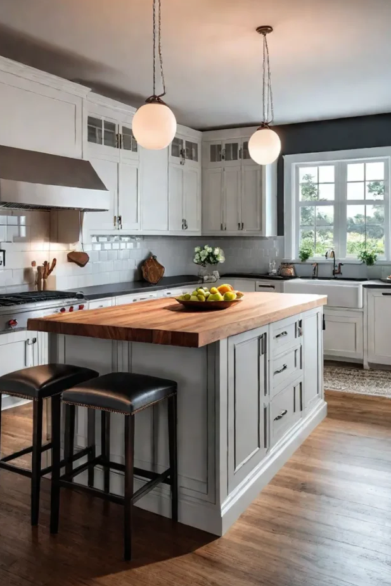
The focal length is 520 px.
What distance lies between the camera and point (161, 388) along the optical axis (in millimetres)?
2326

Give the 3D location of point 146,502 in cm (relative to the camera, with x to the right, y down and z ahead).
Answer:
(-24, 105, 261)

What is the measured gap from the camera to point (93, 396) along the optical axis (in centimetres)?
222

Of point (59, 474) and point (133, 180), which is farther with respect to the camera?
point (133, 180)

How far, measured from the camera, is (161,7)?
3391 millimetres

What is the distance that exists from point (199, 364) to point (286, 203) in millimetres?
4721

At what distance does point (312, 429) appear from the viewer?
12.2ft

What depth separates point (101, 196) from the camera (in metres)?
4.78

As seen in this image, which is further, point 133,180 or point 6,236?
point 133,180

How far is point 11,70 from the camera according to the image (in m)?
4.13

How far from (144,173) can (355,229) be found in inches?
103

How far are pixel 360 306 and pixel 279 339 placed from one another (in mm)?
2773

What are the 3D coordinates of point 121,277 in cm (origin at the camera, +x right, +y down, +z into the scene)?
(-86, -18, 613)

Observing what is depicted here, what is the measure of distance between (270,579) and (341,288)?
4048 millimetres

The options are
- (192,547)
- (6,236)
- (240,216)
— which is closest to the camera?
(192,547)

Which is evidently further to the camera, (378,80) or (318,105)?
(318,105)

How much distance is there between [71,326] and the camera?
8.33 feet

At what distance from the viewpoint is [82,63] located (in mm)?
4392

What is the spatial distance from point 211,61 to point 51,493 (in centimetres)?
354

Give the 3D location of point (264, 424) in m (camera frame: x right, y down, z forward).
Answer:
(0.39, 0.73, 2.92)

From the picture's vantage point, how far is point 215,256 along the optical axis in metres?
6.58

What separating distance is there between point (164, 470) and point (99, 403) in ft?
1.88

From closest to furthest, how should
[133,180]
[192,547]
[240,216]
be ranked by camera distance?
[192,547], [133,180], [240,216]
